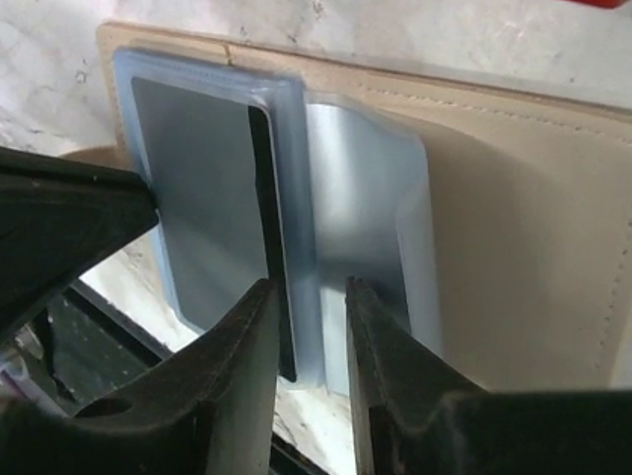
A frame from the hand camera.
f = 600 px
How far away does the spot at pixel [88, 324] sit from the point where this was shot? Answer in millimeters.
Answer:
Looks like 314 millimeters.
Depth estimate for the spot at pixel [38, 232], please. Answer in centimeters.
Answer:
16.4 centimeters or so.
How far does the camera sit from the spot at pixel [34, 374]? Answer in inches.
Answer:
Approximately 16.3 inches.
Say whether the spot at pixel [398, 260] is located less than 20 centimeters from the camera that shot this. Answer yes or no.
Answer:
yes
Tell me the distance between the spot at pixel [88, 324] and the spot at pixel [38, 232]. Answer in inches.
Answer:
6.4 inches or so.
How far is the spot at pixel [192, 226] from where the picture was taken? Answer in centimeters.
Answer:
Estimated at 18.0 centimeters.
